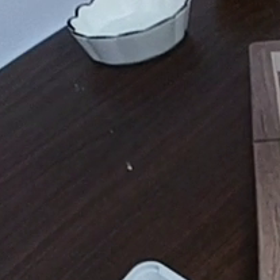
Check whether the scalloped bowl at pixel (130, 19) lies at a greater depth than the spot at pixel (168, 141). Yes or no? yes
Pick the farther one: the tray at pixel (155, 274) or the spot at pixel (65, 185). The spot at pixel (65, 185) sits farther back.
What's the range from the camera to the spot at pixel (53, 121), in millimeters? Depth: 450 millimeters.
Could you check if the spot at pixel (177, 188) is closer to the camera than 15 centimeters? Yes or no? no
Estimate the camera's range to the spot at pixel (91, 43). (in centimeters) Around 47.9 centimeters.
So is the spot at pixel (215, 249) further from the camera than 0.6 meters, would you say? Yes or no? no
